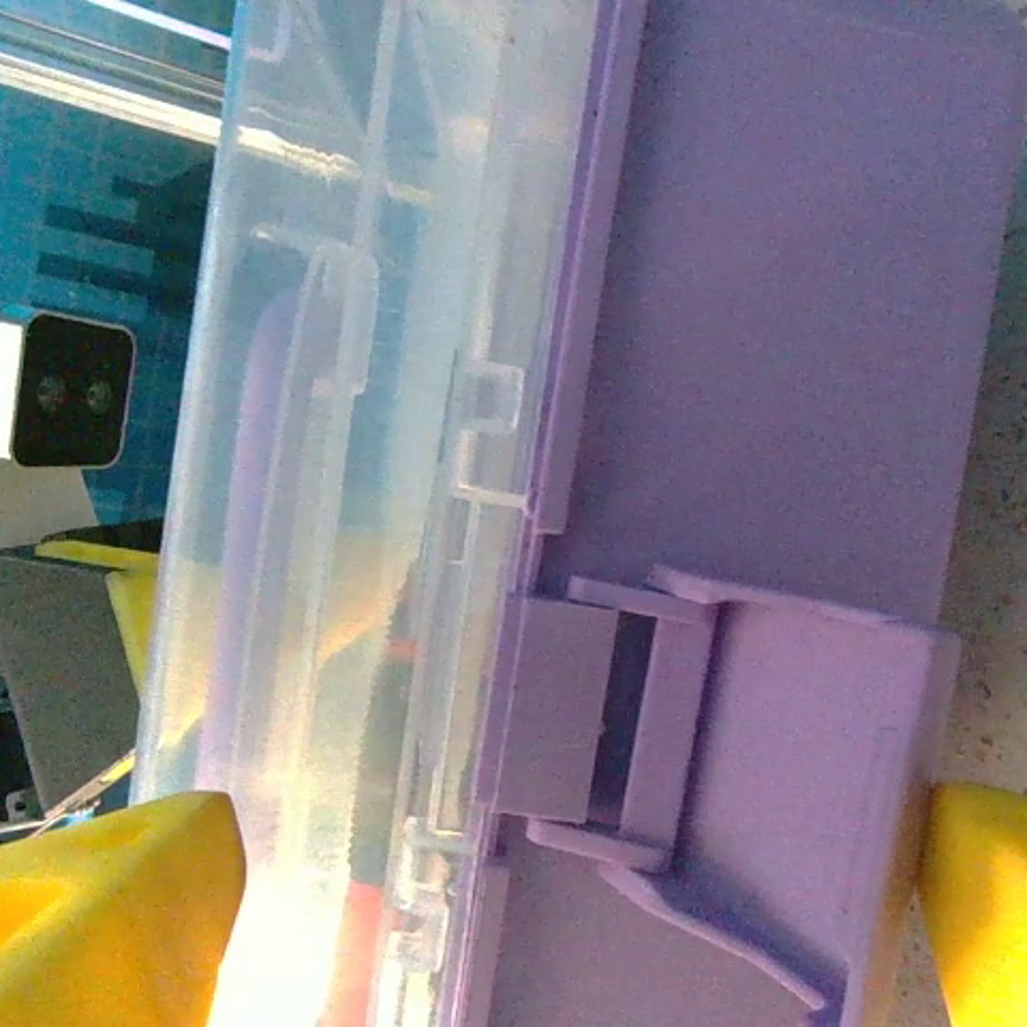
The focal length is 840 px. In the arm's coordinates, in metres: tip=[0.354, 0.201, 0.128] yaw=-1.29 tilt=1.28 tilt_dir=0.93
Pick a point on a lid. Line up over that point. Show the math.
Lid: at (354, 514)
Going straight down, the gripper lands at: (656, 834)
Gap right in the image ≈ -0.015 m
Gap up in the image ≈ 0.041 m
Image right, in the arm's axes = (cos(yaw), sin(yaw)) = (cos(-1.29), sin(-1.29)) = (0.277, -0.961)
Image up, in the arm's axes = (-sin(yaw), cos(yaw)) = (0.961, 0.277)
Move = gap right × image right + gap up × image up = -0.015 × (0.277, -0.961) + 0.041 × (0.961, 0.277) = (0.035, 0.026) m
Target = tip + move = (0.354, 0.201) + (0.035, 0.026) = (0.389, 0.227) m
Distance to move = √(0.035² + 0.026²) = 0.044 m
Already lined up (within 0.02 m)? 0.044 ≥ 0.02, so no
